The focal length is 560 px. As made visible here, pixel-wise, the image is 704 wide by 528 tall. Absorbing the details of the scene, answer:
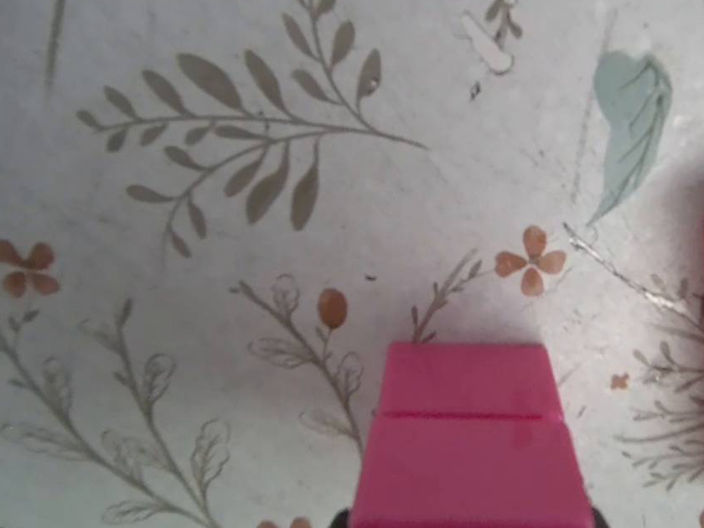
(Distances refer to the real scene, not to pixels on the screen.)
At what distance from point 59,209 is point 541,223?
0.277 ft

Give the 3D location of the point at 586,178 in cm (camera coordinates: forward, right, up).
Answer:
(9.1, 4.0, 1.4)

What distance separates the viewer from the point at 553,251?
97 mm

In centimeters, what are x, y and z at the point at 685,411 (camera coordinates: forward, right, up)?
(10.6, 6.8, -2.9)

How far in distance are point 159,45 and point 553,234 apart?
0.071 metres

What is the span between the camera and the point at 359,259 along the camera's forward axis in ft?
0.345

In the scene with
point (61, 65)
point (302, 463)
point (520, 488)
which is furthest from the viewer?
point (302, 463)

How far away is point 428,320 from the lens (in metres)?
0.107

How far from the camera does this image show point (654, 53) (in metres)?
0.081

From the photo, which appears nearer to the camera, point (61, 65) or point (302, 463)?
point (61, 65)

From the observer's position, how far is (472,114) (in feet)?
0.298

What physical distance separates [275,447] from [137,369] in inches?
1.19

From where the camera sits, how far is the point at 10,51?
0.102 metres

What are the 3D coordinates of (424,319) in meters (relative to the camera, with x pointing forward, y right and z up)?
(0.107, 0.014, -0.010)

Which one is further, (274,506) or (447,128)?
(274,506)

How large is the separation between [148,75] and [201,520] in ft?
0.292

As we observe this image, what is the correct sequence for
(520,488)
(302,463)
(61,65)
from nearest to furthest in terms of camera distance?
(520,488)
(61,65)
(302,463)

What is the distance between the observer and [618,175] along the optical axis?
0.294ft

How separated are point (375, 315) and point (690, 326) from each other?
0.061 m

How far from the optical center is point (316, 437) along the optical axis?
4.84 inches

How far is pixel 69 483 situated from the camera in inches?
5.41

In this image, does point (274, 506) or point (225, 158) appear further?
point (274, 506)

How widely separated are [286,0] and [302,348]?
5.9 cm
